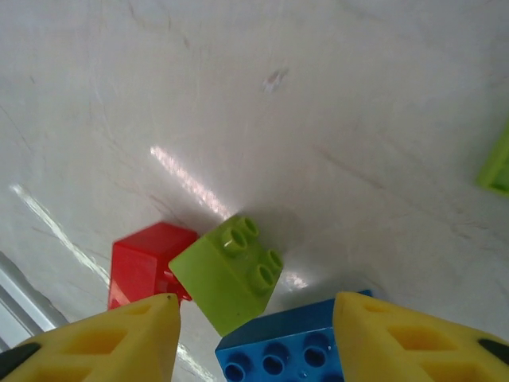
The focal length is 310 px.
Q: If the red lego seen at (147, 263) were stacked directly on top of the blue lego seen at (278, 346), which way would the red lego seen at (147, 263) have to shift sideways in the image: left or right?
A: Right.
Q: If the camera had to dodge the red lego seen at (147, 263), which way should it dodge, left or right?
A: Right.
